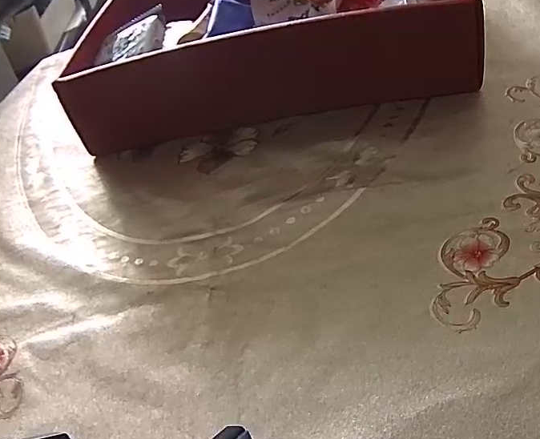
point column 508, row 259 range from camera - 0.274 metres
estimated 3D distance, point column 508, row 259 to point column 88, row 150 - 0.301 metres
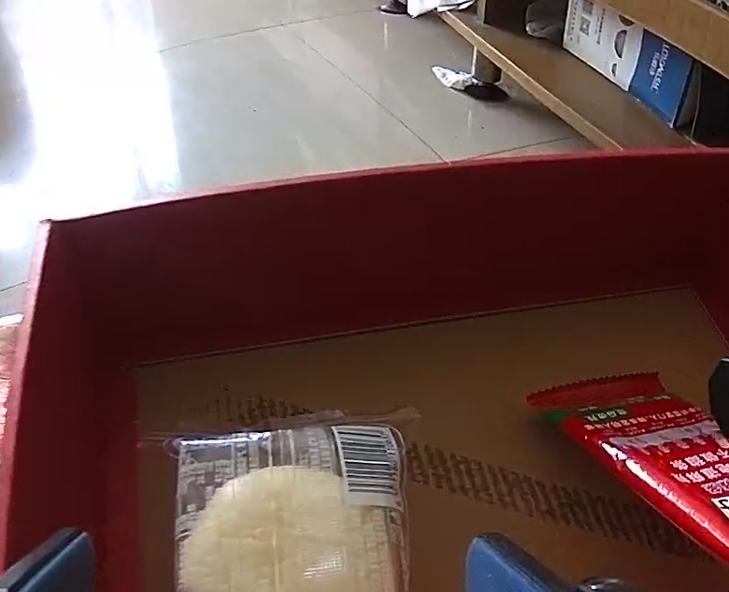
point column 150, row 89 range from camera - 1.079 metres
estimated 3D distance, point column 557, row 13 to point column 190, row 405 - 0.849 metres
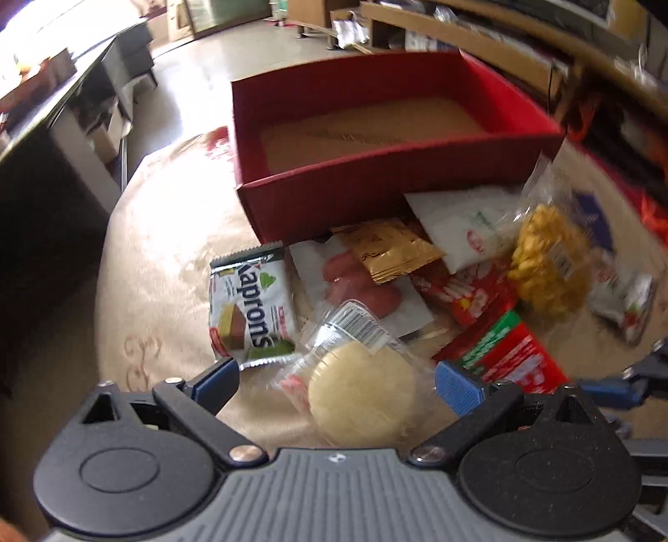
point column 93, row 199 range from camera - 0.321 metres
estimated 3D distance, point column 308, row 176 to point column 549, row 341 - 0.193 metres
